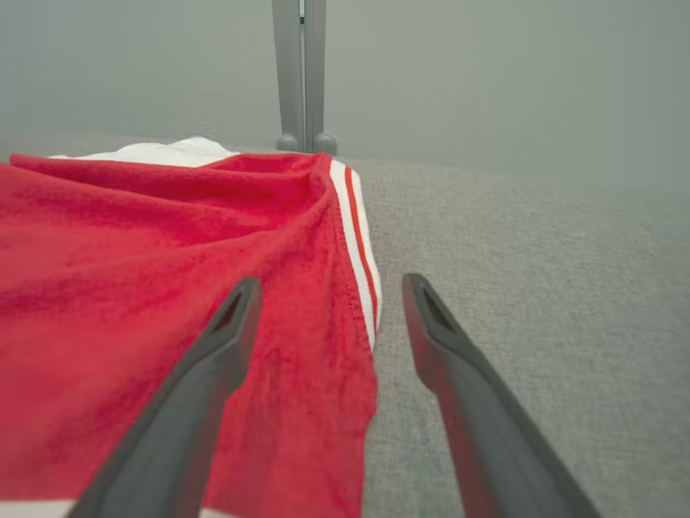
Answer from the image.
1. Depth to the grey metal post at (294, 73), please. Answer in cm. Just the number.
53.7
2. So how far away from us is the plain pale wall at (543, 73) in this picture in cm? Just the number.
50.7
3. Estimate depth: the spot at pixel (173, 324). Answer in cm. Just the number.
12.5
4. Seen from the camera, which is farther off, the spot at pixel (323, 324) or the spot at pixel (198, 383)?
spot at pixel (323, 324)
5. Estimate the true distance between the plain pale wall at (543, 73) and the grey metal post at (294, 73). Answer in cm. Just the number.
35.8
